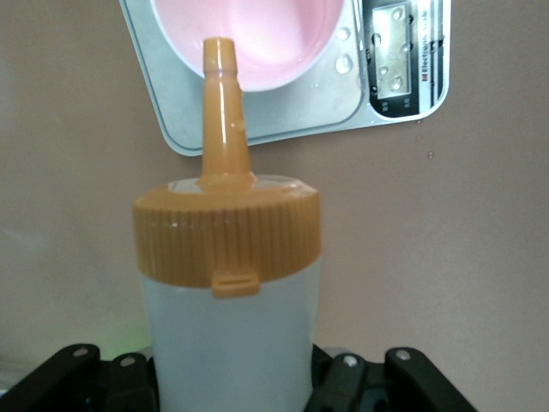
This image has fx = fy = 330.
How much distance separates the camera from point 220,391? No need to be exact. 8 cm
How much distance separates the camera from point 216,67? No need to be exact. 11 cm
How much distance separates the camera from point 17,110? No need to be exact. 29 cm
